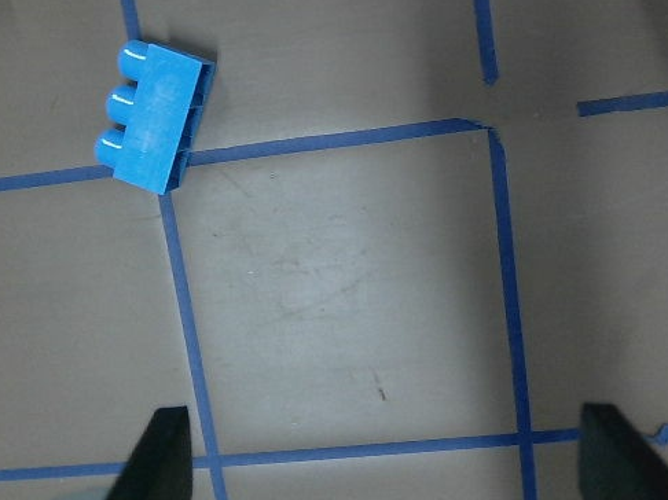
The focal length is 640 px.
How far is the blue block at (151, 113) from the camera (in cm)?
42.8
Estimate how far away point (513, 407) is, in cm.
47.1
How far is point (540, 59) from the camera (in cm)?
42.6
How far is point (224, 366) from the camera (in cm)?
48.5
